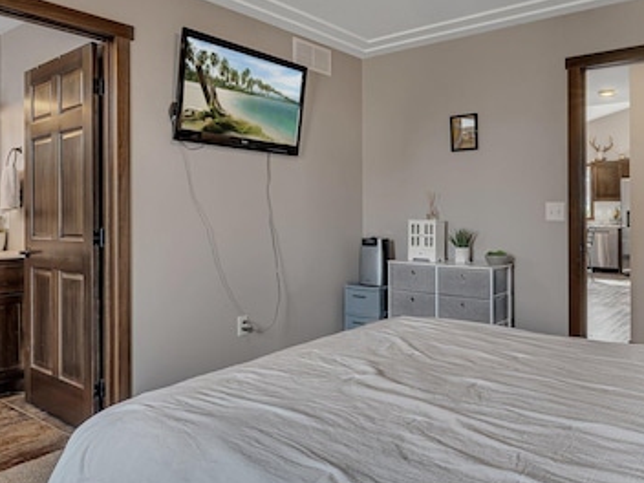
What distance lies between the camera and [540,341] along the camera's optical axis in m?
2.07

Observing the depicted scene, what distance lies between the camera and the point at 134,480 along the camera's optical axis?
1.23 meters

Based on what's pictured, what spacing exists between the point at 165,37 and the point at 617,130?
902 cm

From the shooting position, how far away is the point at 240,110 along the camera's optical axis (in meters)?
3.51

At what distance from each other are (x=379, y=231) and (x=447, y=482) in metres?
3.52

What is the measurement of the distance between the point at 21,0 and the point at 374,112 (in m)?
2.65

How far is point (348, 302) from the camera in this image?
4.38 metres

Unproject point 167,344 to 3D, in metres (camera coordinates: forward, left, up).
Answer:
(3.22, 0.86, -0.58)

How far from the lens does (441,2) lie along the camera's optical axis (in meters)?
3.45

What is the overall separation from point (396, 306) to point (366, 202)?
38.2 inches

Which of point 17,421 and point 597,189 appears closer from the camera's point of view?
point 17,421

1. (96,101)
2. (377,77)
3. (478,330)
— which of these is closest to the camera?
(478,330)

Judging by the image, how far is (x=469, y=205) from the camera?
398cm

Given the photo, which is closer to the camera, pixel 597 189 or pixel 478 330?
pixel 478 330

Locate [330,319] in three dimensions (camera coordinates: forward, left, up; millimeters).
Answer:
(4331, -78, -598)

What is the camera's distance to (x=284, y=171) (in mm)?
3916

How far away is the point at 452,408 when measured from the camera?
1.38 m

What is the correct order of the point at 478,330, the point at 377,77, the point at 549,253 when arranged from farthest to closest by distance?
1. the point at 377,77
2. the point at 549,253
3. the point at 478,330

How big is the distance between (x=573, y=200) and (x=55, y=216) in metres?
3.21

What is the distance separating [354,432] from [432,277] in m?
2.72

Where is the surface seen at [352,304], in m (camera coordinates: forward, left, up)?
(4.35, -0.25, -0.49)

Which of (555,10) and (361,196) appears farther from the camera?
(361,196)

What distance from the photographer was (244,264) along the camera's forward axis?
3.66m
